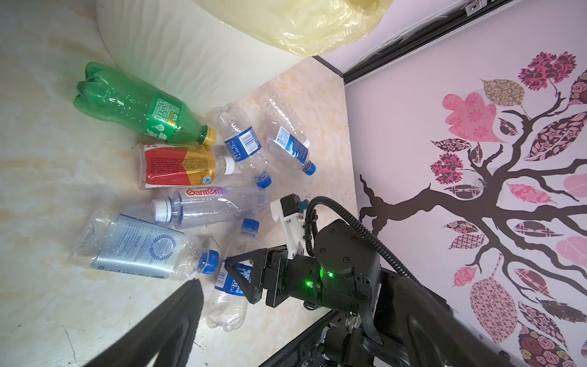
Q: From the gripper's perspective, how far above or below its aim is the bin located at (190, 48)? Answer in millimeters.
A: up by 102 millimeters
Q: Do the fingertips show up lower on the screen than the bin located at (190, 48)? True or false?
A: true
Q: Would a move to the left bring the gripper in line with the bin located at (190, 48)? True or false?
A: true
